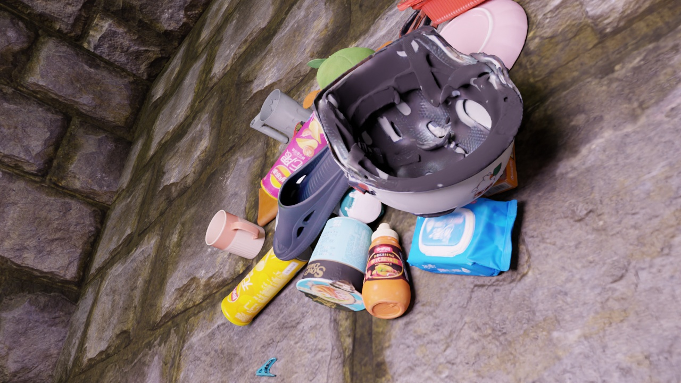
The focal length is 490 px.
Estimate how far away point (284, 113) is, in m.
1.108
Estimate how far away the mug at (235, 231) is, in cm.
108.0
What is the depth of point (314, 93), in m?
0.943
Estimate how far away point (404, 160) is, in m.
0.749
